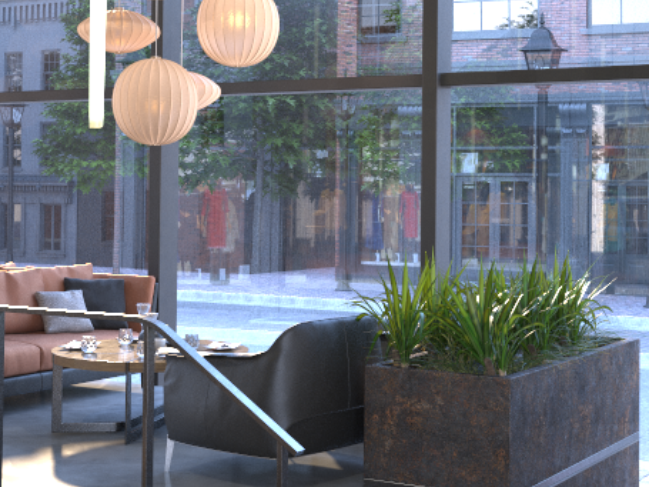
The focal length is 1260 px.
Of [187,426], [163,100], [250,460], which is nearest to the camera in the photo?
[187,426]

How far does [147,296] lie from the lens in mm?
8497

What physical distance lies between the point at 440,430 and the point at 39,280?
366cm

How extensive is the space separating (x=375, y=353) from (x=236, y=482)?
874mm

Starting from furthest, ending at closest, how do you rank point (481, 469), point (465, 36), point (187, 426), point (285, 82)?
point (285, 82)
point (465, 36)
point (187, 426)
point (481, 469)

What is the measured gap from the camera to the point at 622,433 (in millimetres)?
6671

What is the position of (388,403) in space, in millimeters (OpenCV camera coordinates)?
(284, 703, 5644)

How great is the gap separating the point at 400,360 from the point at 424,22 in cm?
261

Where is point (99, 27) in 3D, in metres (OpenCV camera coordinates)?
(-0.59, -0.56, 3.27)

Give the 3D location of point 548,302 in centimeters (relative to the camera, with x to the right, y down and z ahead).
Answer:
(106, 27, 598)

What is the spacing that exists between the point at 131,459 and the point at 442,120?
2758mm

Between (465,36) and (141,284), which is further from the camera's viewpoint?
(141,284)

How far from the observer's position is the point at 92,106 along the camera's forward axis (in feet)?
10.8

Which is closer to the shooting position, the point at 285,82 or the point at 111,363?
the point at 111,363

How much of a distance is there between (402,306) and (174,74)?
6.36 feet

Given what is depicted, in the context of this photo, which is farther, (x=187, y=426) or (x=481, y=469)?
(x=187, y=426)

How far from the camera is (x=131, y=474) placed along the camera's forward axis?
19.5 feet

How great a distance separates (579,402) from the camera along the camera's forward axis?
6.09m

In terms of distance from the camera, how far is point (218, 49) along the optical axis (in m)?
6.95

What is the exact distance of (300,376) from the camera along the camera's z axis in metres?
5.60

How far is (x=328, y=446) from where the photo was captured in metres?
5.74

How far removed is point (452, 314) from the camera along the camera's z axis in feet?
19.1

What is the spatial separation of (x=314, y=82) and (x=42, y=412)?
2.61m
